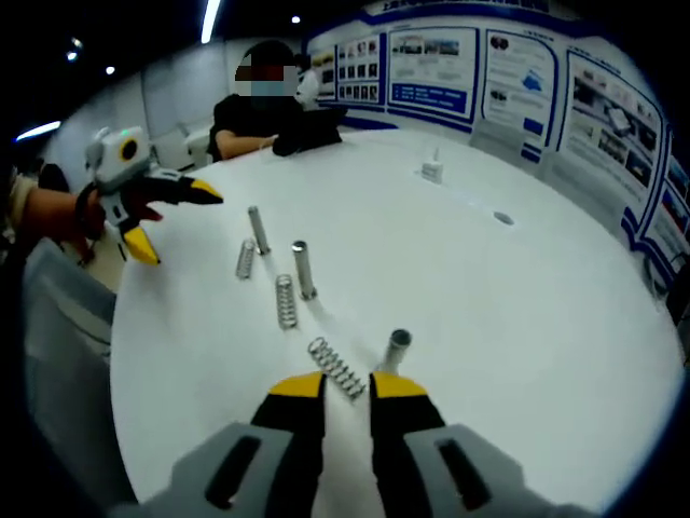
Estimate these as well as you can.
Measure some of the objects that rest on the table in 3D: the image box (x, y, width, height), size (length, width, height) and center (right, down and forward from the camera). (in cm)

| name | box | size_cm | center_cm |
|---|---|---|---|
| metal cylinder | [292, 241, 25, 59] | [1.3, 0.8, 5.7] | [-3.3, 1.3, 18.5] |

